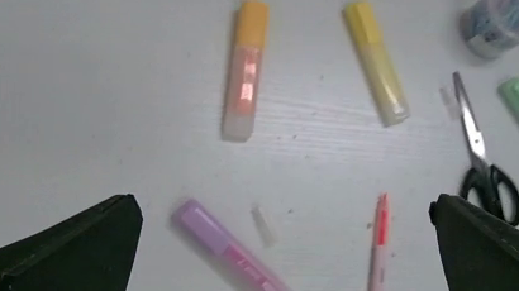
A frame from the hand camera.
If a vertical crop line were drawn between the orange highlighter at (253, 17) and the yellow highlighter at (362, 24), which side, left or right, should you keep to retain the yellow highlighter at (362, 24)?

Right

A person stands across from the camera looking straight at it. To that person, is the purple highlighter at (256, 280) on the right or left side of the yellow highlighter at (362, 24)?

Right

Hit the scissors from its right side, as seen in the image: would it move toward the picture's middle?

Yes

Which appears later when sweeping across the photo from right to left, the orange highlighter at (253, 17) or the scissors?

The orange highlighter

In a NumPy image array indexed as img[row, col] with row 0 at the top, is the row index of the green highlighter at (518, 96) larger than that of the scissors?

No

